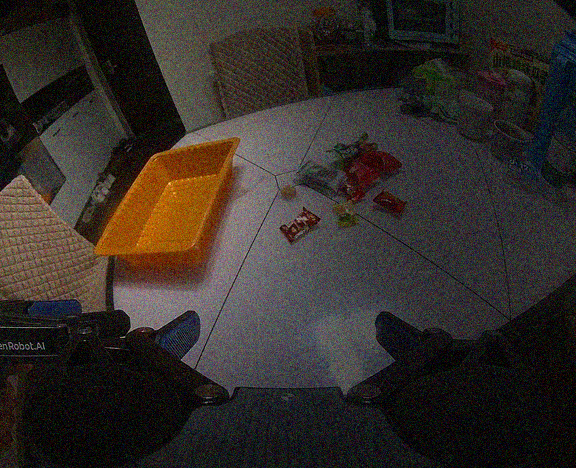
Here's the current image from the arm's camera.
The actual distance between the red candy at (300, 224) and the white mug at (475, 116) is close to 47 cm.
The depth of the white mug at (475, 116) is 43 cm.
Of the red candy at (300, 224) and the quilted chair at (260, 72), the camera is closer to the red candy.
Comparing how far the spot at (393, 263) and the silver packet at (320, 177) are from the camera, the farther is the silver packet at (320, 177).
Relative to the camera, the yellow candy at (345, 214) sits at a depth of 39 cm.
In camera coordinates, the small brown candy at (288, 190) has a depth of 44 cm.
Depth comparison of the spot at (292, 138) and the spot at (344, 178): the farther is the spot at (292, 138).
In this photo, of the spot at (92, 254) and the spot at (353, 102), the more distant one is the spot at (92, 254).
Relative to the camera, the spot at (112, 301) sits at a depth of 39 cm.
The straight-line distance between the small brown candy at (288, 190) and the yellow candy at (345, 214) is 11 cm.
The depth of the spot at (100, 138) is 219 cm.
